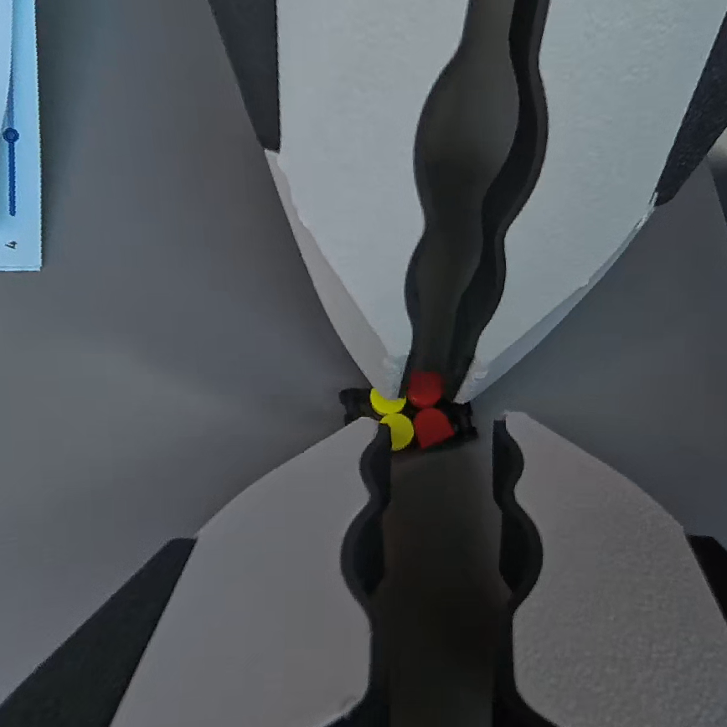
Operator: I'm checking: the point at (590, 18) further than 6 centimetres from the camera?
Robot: yes
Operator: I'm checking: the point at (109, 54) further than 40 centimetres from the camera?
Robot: no
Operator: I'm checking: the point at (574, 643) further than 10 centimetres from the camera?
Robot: no
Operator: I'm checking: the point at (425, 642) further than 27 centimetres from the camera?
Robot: no
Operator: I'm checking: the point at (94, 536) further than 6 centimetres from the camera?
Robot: yes
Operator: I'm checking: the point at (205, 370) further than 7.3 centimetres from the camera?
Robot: yes
